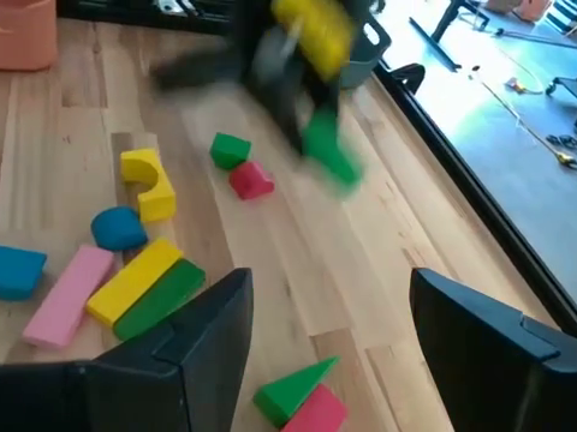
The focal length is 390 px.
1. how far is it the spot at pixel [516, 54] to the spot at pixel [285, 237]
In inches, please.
160.7 in
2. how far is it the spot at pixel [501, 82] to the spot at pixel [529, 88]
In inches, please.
11.2 in
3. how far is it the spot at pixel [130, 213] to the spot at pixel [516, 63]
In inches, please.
157.4 in
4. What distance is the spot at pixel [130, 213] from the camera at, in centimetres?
32.4 cm
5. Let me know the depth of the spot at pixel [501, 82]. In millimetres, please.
3039 mm
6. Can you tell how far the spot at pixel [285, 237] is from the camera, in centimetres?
37.6 cm
